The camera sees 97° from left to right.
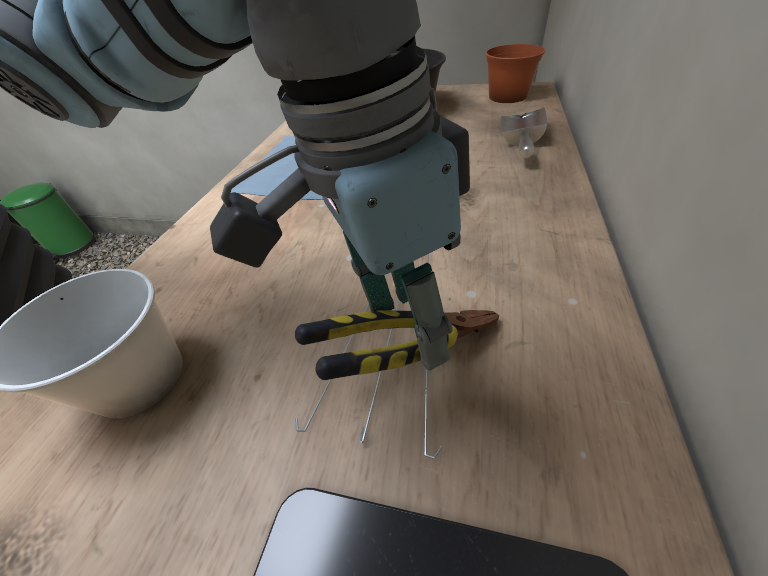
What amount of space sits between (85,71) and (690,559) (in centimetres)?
45.8

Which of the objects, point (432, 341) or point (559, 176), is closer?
point (432, 341)

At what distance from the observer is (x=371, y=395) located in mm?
302

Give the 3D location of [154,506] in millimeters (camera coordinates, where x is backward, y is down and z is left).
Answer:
(-255, 163, 171)

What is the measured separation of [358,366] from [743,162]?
0.291 meters

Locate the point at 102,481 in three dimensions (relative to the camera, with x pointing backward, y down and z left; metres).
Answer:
(-0.271, 0.153, 0.223)

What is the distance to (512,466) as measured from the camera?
25.2 centimetres

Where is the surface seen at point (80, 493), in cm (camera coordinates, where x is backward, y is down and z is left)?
(-26.7, 16.0, 23.6)

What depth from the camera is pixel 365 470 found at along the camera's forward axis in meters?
0.260

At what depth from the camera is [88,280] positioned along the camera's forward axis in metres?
0.312

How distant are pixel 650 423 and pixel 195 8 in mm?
373

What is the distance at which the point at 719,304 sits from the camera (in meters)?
0.238

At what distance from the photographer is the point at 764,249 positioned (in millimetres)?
207

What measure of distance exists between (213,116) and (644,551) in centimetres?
181.1

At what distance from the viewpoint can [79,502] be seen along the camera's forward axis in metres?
0.262

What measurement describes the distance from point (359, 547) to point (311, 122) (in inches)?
9.38

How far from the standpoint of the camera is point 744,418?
20.9 cm

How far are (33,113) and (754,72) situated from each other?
2.563 metres

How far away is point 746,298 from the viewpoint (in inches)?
8.51

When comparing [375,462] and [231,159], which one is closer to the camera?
[375,462]

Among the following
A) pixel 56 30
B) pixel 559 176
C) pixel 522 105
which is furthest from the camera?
pixel 522 105

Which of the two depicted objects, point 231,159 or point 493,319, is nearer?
point 493,319

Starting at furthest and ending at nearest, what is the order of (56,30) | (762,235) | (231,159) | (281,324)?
(231,159) → (281,324) → (762,235) → (56,30)
